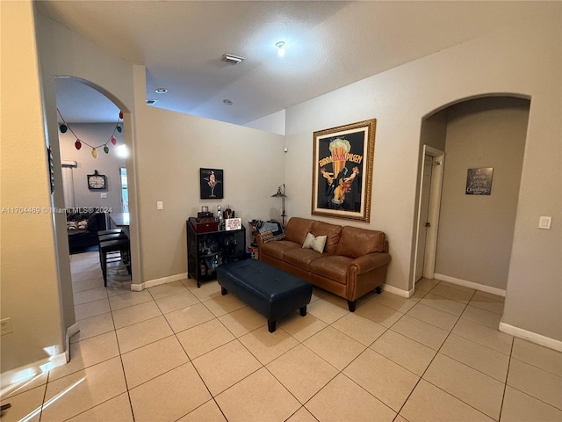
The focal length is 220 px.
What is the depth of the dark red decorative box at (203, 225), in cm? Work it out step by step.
Endpoints: (192, 224), (218, 224)
Physical size ~ 40.2 cm
Apparent size = 218 - 192 = 26 px
Distance = focal length * physical size / apparent size = 220 * 40.2 / 26 = 340.2 cm
